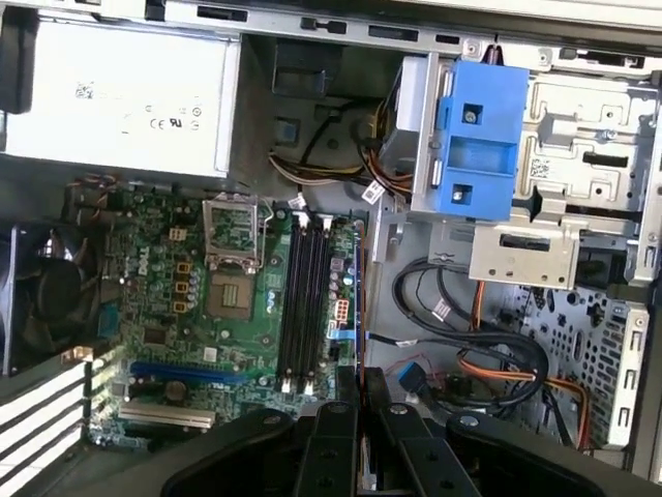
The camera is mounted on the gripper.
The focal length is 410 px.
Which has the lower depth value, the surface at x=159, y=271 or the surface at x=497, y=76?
the surface at x=497, y=76
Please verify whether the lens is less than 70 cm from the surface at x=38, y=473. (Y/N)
Y
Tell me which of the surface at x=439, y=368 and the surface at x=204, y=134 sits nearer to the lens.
the surface at x=204, y=134
